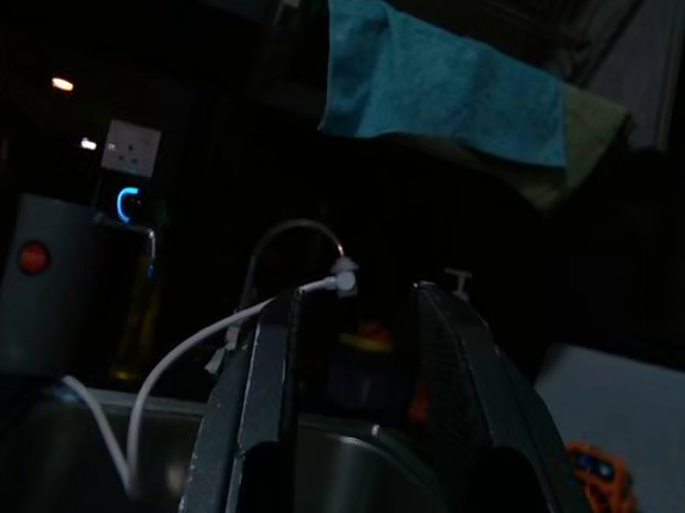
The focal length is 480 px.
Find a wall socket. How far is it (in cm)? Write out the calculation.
Position in the image: (129, 153)
Endpoints: (106, 143), (156, 154)
Size in pixels = √((156 − 106)² + (154 − 143)²) = 51 px
True size ≈ 7.7 cm
Depth = focal length × true size / size in pixels = 480 × 7.7 / 51 = 72.5 cm
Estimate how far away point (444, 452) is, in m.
0.08
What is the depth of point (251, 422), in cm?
6.9
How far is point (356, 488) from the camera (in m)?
0.62
